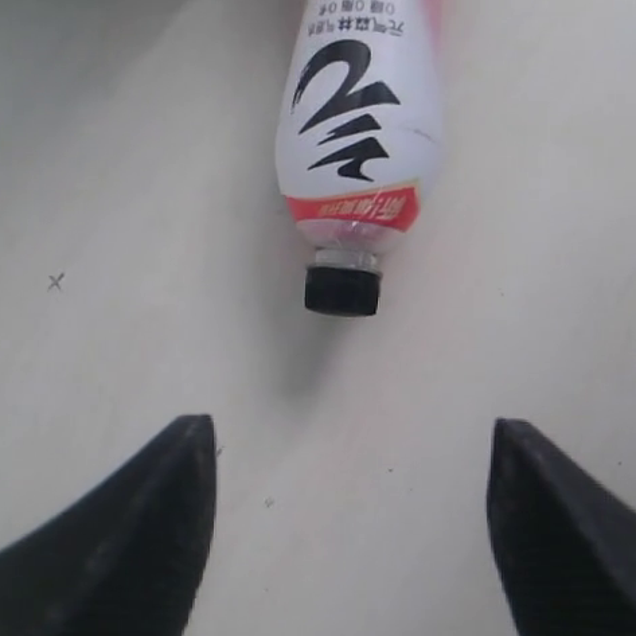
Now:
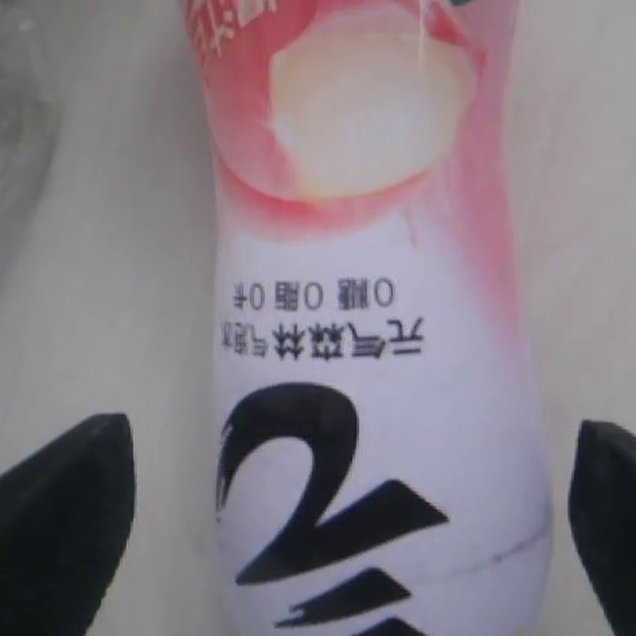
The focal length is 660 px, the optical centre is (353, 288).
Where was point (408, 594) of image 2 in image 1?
[380, 128]
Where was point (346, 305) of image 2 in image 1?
[373, 11]
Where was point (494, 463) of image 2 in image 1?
[422, 93]
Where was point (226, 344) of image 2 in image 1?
[311, 33]
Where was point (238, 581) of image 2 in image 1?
[300, 130]
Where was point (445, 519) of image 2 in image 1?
[399, 103]
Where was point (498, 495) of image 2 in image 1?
[421, 107]
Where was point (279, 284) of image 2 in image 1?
[344, 1]
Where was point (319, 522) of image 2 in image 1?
[347, 94]
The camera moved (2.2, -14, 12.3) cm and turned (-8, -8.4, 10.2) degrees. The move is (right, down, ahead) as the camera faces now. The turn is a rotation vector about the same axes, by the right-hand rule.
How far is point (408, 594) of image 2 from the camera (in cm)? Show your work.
Same point in image 1: (380, 128)
Lens distortion: small
Corrected for the turn = (380, 128) rotated by (8, 8.4, -10.2) degrees = (442, 12)
Parallax in y = 12 - 594 = -582 px
Pixels from centre = 12 - 288 = -276 px
Depth = (focal length · move down - pixels from centre · move ahead) / parallax = (660 · (-14) - (-276) · 12.3) / (-582) = (-9240 - (-3394.8)) / (-582) = -5845.2 / (-582) = 10.0 cm
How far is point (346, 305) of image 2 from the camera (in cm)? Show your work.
Same point in image 1: (373, 11)
Lens distortion: small
Corrected for the turn = (373, 11) rotated by (8, 8.4, -10.2) degrees = (413, -116)
Parallax in y = -116 - 305 = -421 px
Pixels from centre = -116 - 288 = -404 px
Depth = (focal length · move down - pixels from centre · move ahead) / parallax = (660 · (-14) - (-404) · 12.3) / (-421) = (-9240 - (-4969.2)) / (-421) = -4270.8 / (-421) = 10.1 cm
